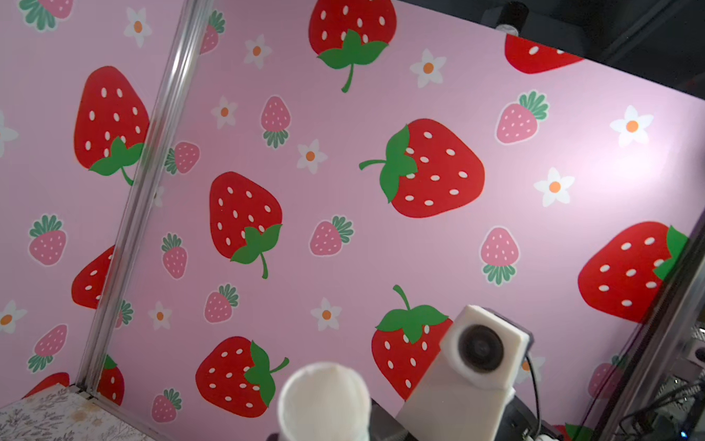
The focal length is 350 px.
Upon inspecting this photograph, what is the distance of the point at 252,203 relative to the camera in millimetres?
727

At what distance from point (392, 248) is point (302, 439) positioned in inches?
24.67

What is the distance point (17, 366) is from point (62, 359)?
91 millimetres

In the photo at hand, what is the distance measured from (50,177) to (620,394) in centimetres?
103.5

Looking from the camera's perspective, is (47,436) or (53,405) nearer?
(47,436)

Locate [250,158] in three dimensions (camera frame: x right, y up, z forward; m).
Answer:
(-0.215, 0.116, 0.730)

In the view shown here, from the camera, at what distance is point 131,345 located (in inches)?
30.18

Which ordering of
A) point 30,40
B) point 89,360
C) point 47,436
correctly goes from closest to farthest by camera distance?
point 30,40 → point 47,436 → point 89,360

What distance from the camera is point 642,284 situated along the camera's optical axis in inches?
24.18

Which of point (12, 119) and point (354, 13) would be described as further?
point (354, 13)

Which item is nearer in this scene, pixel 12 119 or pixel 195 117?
pixel 12 119

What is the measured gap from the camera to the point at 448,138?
2.192 feet

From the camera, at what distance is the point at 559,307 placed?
632mm

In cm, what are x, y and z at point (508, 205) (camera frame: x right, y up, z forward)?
(27.7, 2.1, 64.9)

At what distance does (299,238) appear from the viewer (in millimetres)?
709

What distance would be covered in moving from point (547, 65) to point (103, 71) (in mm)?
780

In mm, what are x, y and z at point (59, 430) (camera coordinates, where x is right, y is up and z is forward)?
(-554, -372, 610)

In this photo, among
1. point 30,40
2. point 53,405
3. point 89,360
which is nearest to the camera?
point 30,40

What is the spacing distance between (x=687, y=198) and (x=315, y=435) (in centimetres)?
78.1

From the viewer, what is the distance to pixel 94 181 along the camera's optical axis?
666 mm

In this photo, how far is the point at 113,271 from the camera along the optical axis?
2.478 feet

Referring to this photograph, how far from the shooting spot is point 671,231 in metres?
0.61

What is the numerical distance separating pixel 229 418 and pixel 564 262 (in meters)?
0.72
